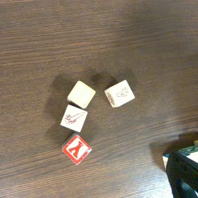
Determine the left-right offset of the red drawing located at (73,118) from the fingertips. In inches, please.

Left 0.4 inches.

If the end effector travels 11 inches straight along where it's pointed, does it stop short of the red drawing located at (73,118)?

No.

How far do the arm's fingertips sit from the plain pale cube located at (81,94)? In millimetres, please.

162 millimetres.

